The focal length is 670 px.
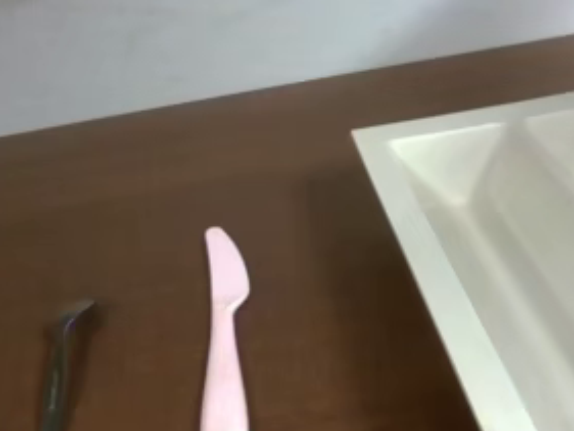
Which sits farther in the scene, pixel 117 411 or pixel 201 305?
pixel 201 305

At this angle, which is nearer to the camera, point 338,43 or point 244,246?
point 244,246

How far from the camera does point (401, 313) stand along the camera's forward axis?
1.140ft

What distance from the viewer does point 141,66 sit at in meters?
0.59

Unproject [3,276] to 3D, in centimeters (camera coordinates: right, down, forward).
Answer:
(-18.5, 4.0, 41.7)

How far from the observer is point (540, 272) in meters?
0.36

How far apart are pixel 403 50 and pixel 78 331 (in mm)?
396

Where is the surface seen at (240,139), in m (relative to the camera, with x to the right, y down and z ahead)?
(-0.039, -0.060, 0.534)

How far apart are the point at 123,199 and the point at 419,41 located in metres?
0.31

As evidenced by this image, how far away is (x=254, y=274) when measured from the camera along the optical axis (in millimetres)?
388

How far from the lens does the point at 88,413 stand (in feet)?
1.02

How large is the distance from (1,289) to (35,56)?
0.25 metres

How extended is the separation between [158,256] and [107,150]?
0.17 m

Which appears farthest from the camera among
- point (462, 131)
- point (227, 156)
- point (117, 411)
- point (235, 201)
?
point (227, 156)

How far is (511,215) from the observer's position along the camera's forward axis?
39.9 centimetres

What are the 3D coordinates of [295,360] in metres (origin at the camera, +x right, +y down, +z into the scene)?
(0.004, 0.072, 0.327)

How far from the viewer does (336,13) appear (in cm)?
58.8

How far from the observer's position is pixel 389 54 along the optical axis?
0.61 m

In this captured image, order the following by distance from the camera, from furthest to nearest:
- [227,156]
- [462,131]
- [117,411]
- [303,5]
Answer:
[303,5] > [227,156] > [462,131] > [117,411]

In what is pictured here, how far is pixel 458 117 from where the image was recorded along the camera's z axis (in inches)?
16.41

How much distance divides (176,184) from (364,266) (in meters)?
0.17

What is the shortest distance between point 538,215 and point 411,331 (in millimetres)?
102

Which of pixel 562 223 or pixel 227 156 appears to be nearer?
pixel 562 223
